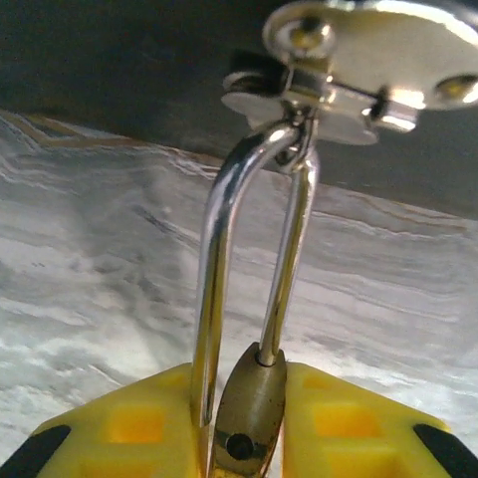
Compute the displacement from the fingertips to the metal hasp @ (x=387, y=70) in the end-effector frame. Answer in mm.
15 to the right, 70 up, 26 back
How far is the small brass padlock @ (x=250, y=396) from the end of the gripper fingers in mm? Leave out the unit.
20
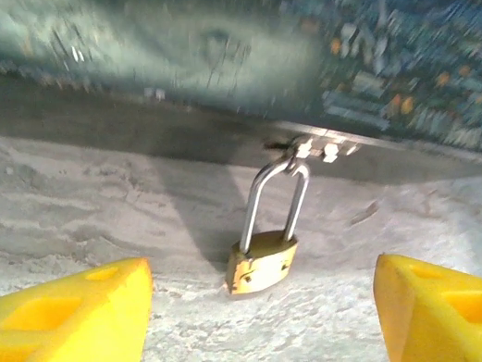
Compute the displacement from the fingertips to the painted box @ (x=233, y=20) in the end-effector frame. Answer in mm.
8 to the left, 59 up, 32 forward
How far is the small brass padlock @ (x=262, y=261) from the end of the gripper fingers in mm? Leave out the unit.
61
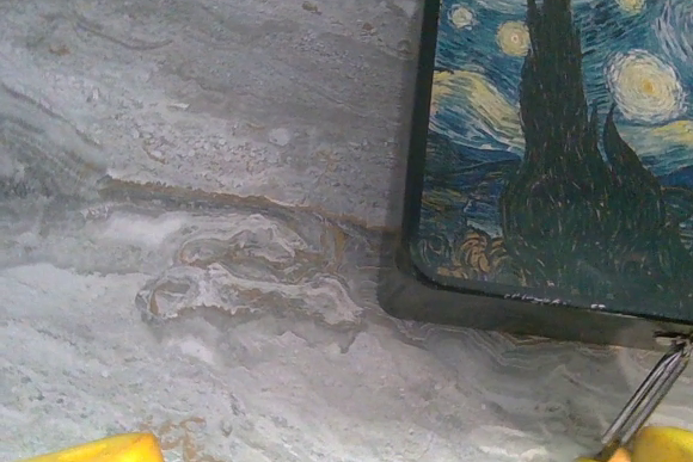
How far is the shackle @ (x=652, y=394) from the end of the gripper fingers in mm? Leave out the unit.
159
